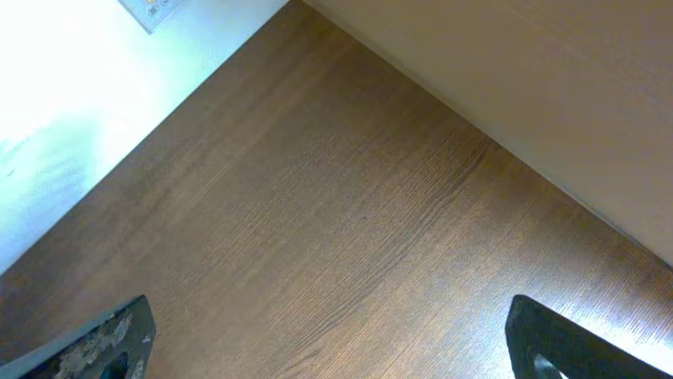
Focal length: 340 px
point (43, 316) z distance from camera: 49.0 cm
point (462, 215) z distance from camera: 46.2 cm
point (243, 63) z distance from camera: 56.2 cm
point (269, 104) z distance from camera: 53.8 cm
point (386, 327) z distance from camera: 43.7 cm
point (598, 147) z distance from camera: 35.5 cm
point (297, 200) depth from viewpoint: 49.3 cm
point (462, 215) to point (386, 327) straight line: 18.0 cm
